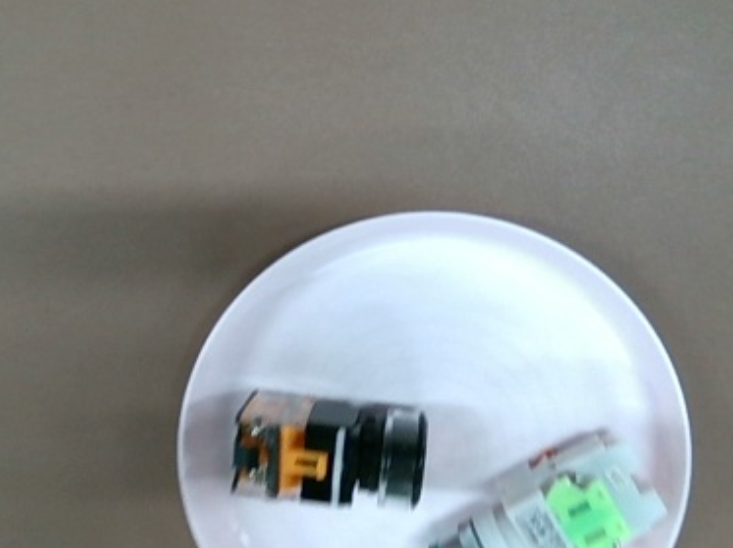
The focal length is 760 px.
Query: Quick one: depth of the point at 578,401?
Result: 11.0 in.
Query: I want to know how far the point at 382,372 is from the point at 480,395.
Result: The distance is about 1.5 in.
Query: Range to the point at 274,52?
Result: Its depth is about 10.8 in.
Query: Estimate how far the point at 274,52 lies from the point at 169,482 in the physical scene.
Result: I'd say 6.7 in.
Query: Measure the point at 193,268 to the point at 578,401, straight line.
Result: I get 6.0 in.
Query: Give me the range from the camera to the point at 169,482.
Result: Looks like 11.7 in.
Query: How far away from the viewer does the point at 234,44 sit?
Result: Roughly 10.8 in from the viewpoint.
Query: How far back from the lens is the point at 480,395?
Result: The point at 480,395 sits about 11.2 in away.
